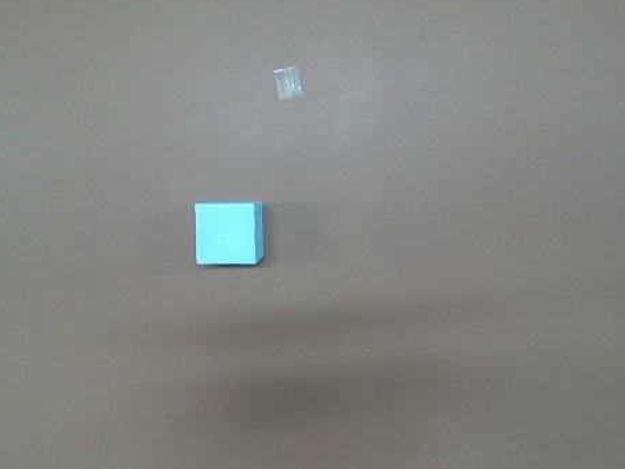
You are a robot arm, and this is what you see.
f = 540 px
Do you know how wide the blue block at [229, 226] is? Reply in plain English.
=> About 67mm across.
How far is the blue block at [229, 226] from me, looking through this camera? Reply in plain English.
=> The depth is 540mm.
